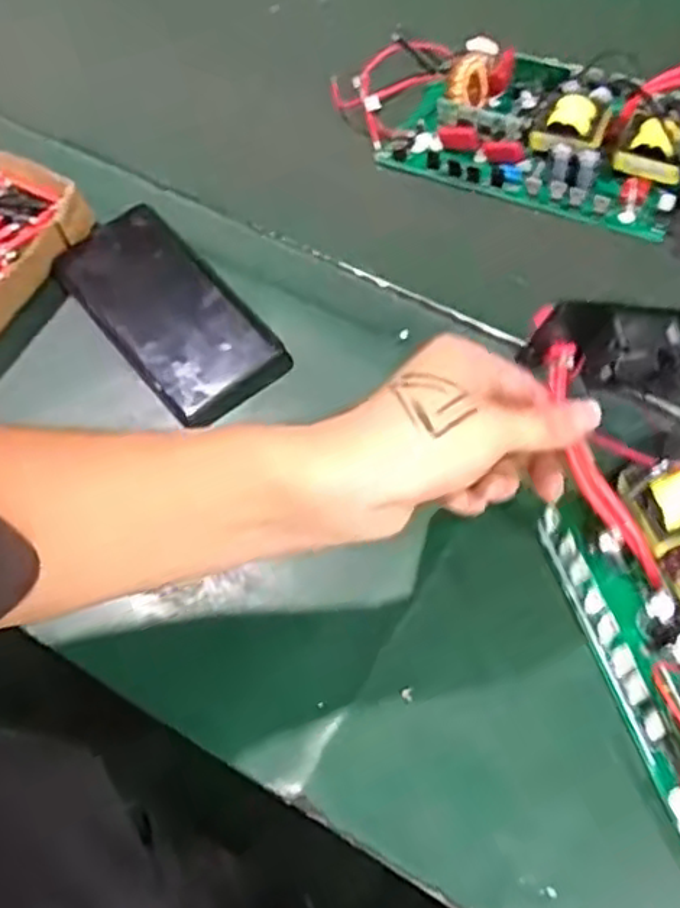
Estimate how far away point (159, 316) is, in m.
0.52
